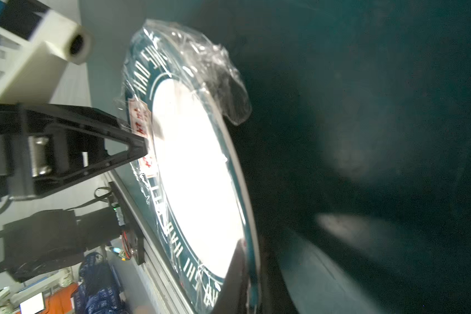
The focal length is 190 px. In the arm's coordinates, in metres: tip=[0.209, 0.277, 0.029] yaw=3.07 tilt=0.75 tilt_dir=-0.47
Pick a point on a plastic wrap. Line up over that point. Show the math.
Plastic wrap: at (199, 207)
Spot straight below the gripper: (282, 228)
Offset right in the picture ≈ -0.073 m
Offset up in the picture ≈ -0.009 m (as if seen from straight overhead; perspective puts the point's pixel above the landing spot)
Picture right, in the arm's axes = (cos(yaw), sin(yaw)) = (cos(3.07), sin(3.07)) = (-0.997, 0.072)
Picture up, in the arm's axes = (-sin(yaw), cos(yaw)) = (-0.072, -0.997)
Move = offset right × picture right + offset up × picture up = -0.073 × (-0.997, 0.072) + (-0.009) × (-0.072, -0.997) = (0.073, 0.004) m
Goal = tip + move = (0.209, 0.277) + (0.073, 0.004) = (0.282, 0.281) m
Distance to move = √(0.073² + 0.004²) = 0.073 m
Already lined up (within 0.02 m)? 0.073 ≥ 0.02, so no
